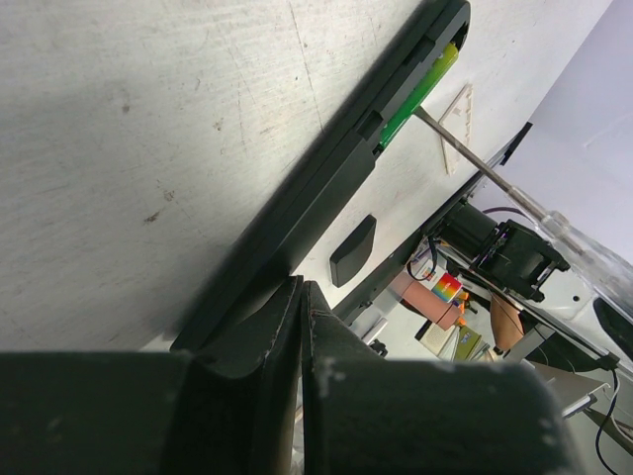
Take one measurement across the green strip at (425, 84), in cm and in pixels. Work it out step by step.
Physical size ≈ 4.2 cm
Opposite edges: (380, 142), (456, 47)
Size in the image = sqrt((456 - 380)^2 + (142 - 47)^2) = 122 px
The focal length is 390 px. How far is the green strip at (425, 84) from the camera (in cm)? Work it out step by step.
Distance = focal length * physical size / size in the image = 390 * 4.2 / 122 = 13.4 cm
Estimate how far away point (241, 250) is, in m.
0.13
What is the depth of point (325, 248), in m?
0.21
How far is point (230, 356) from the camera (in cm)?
7.6
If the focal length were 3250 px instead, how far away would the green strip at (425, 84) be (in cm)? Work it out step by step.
Distance = focal length * physical size / size in the image = 3250 * 4.2 / 122 = 111.9 cm
